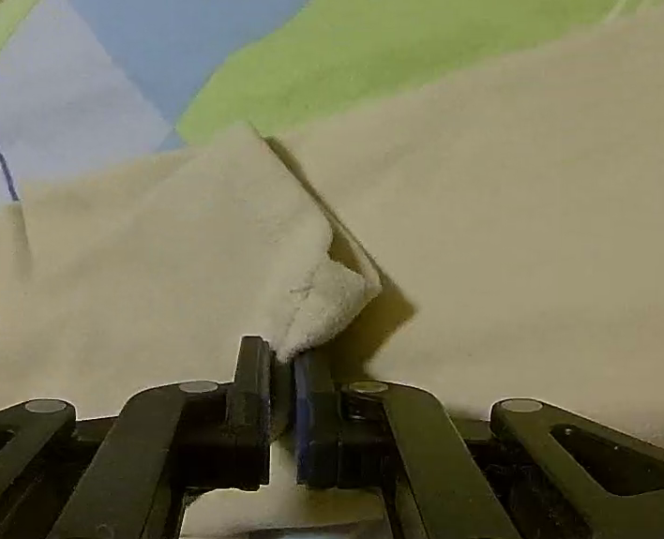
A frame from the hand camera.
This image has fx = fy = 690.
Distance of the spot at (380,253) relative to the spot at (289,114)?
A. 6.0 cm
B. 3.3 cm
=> A.
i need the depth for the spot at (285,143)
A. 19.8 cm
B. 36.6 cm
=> A.
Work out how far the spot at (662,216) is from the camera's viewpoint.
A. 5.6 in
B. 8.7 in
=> A.
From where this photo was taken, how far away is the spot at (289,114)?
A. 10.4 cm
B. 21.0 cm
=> B.
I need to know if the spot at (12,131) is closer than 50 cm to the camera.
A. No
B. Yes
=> B.
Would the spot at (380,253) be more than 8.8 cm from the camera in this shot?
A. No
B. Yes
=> B.
